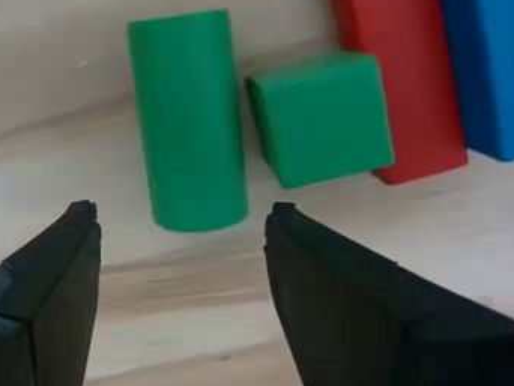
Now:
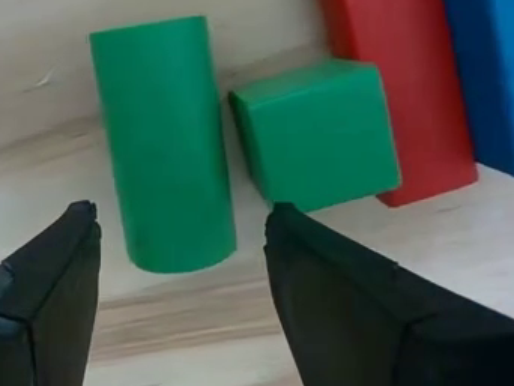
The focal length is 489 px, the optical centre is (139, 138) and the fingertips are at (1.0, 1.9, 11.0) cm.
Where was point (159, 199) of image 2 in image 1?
[181, 168]
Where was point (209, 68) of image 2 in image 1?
[230, 56]
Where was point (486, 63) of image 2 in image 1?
[475, 58]
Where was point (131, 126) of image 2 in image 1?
[161, 104]
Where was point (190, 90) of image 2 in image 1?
[212, 76]
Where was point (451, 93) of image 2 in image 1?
[445, 84]
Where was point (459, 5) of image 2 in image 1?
[453, 6]
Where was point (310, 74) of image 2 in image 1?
[318, 63]
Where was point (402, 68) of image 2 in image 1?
[400, 60]
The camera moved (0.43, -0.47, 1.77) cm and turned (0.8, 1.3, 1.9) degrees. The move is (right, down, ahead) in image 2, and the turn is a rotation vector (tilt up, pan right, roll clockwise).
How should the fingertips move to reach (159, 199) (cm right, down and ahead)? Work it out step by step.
Match in image 1: (181, 168)
Lens distortion: small
Without the rotation = (181, 168) rotated by (-0.8, -1.3, -1.9) degrees = (171, 174)
Parallax in y = 174 - 199 = -25 px
Pixels from centre = 174 - 138 = 36 px
Depth = (focal length * move down - pixels from centre * move ahead) / parallax = (489 * (-0.47) - 36 * 1.77) / (-25) = (-229.83 - 63.72) / (-25) = -293.55 / (-25) = 11.7 cm
Right of the camera = (x - centre x) * depth / focal length = (159 - 139) * 11.7 / 489 = 0.5 cm
Down from the camera = (y - centre y) * depth / focal length = (199 - 138) * 11.7 / 489 = 1.5 cm
From the fingertips = (right, down, depth) - fingertips = (0.5, 1.5, 11.7) - (1.0, 1.9, 11.0) = (-0.5, -0.4, 0.7) cm
Would the fingertips close on that exact spot? maybe
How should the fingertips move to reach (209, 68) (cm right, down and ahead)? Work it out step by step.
Match in image 1: (230, 56)
Lens distortion: small
Without the rotation = (230, 56) rotated by (-0.8, -1.3, -1.9) degrees = (216, 61)
Parallax in x = 216 - 209 = 7 px, too small to triangulate
Depth ~ 11.7 cm
Right of the camera = (x - centre x) * depth / focal length = (209 - 139) * 11.7 / 489 = 1.7 cm
Down from the camera = (y - centre y) * depth / focal length = (68 - 138) * 11.7 / 489 = -1.7 cm
From the fingertips = (right, down, depth) - fingertips = (1.7, -1.7, 11.7) - (1.0, 1.9, 11.0) = (0.7, -3.6, 0.7) cm
Would the fingertips close on that exact spot? no
